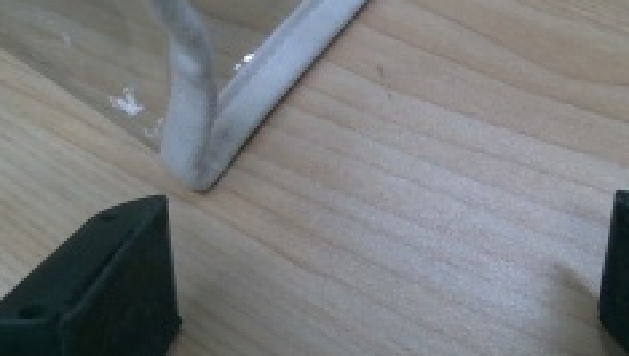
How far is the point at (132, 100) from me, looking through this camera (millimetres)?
128 mm
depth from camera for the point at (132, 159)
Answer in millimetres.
121 mm
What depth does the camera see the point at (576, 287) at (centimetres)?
10.4 cm
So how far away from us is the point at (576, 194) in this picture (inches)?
4.5 in
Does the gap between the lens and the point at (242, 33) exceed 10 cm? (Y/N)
Y
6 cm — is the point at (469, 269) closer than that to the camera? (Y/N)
N
